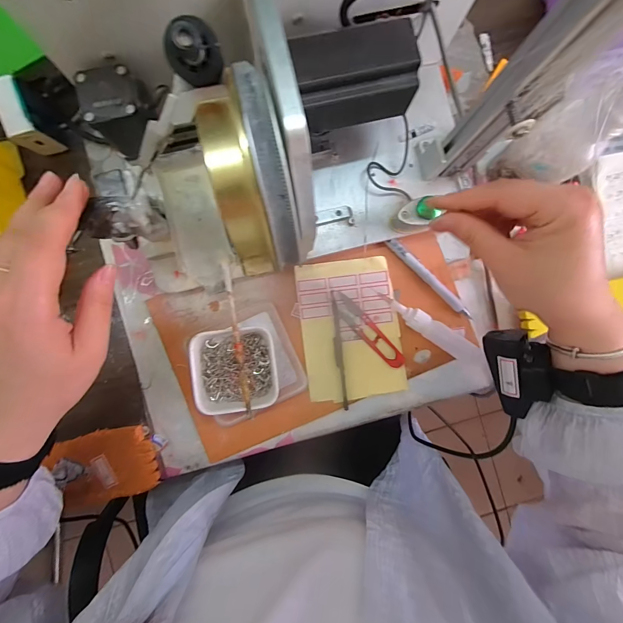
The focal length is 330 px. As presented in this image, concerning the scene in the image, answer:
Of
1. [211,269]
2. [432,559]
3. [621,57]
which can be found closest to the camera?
[432,559]

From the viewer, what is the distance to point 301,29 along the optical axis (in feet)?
0.892

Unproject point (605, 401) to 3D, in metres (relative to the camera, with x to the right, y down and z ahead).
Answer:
(0.204, 0.062, 0.230)

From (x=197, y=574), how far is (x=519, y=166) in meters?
0.466

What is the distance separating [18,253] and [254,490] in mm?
341

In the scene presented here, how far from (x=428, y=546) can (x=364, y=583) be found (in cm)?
7.7

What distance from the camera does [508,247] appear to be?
222mm

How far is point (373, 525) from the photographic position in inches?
10.75

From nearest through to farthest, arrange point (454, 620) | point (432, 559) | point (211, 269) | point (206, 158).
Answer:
1. point (206, 158)
2. point (454, 620)
3. point (432, 559)
4. point (211, 269)

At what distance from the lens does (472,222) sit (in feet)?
0.737

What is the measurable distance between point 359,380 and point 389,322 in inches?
2.83

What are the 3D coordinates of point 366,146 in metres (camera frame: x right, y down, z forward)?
(0.060, -0.179, 0.359)

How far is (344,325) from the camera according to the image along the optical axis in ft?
1.190

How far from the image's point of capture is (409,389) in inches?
14.60

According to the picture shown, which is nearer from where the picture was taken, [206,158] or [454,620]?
[206,158]

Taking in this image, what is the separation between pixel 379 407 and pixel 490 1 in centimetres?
46.7

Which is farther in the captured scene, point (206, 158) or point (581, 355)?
point (581, 355)

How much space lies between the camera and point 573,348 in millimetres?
233

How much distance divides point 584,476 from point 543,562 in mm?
77

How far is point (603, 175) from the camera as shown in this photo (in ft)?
1.222

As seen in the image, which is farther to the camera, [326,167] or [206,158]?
[326,167]

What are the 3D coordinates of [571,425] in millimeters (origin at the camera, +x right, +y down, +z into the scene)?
(197, 87, 251)

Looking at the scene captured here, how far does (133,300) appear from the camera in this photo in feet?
1.182
